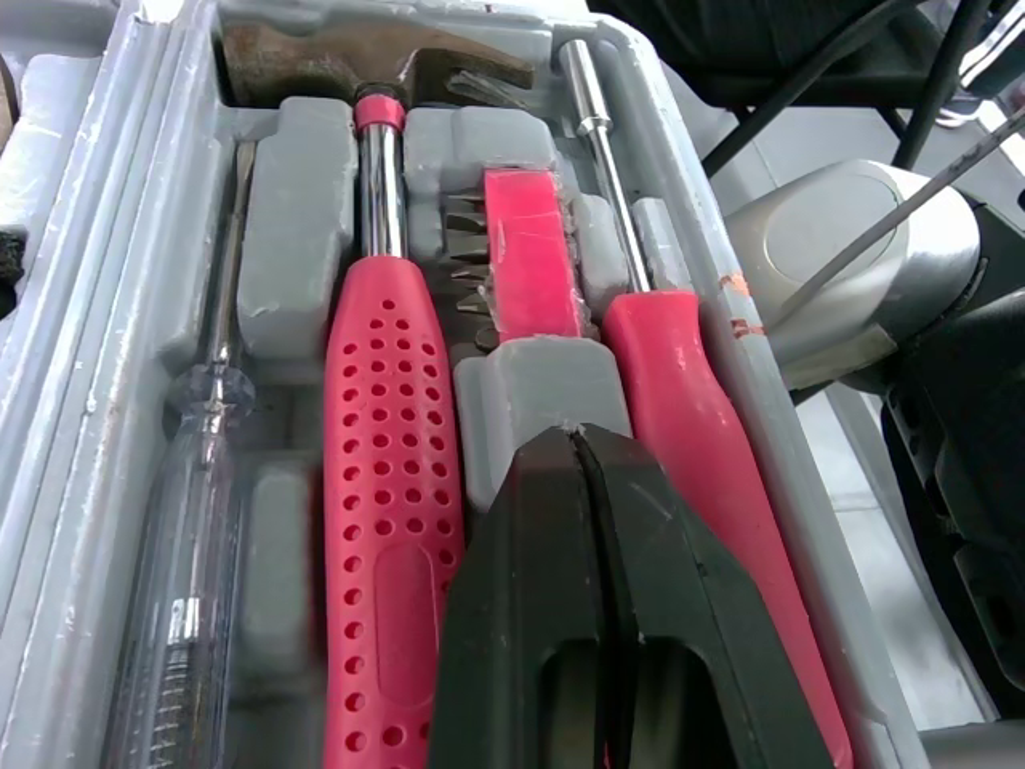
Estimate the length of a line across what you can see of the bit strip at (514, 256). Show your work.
Real span ≈ 2.3 cm
Opposite edges: (452, 270), (566, 246)
Span in pixels = √((566 - 452)² + (270 - 246)²) = 116 px
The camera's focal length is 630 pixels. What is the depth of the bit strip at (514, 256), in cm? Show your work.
Distance = focal length × real span / span in pixels = 630 × 2.3 / 116 = 12.5 cm
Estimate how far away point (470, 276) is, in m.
0.123
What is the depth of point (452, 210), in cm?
13.0
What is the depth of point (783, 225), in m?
0.262
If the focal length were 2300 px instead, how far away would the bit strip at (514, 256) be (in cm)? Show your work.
Distance = focal length × real span / span in pixels = 2300 × 2.3 / 116 = 45.6 cm
